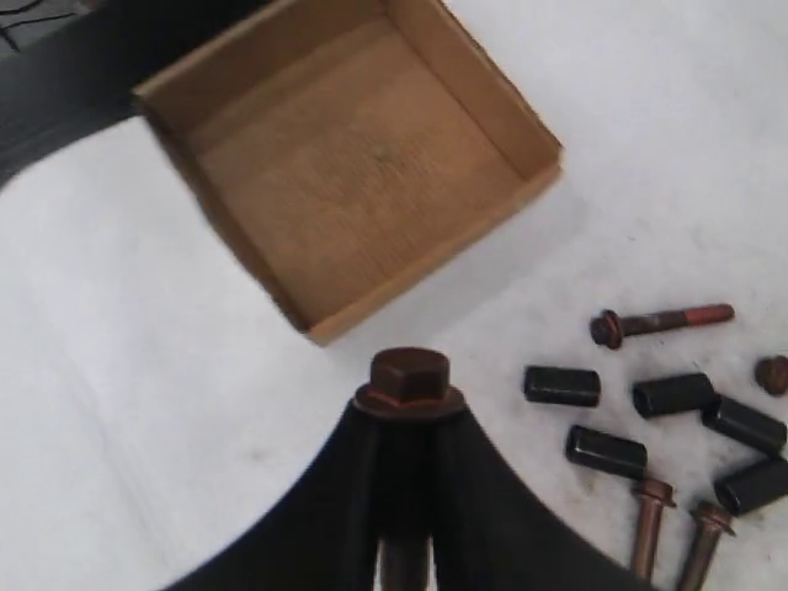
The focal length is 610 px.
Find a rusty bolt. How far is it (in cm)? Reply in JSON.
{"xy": [770, 369], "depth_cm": 30.8}
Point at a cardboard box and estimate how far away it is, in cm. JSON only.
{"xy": [346, 136], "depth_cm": 34.4}
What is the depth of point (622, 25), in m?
0.37
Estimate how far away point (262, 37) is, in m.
0.32
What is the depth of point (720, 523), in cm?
28.5
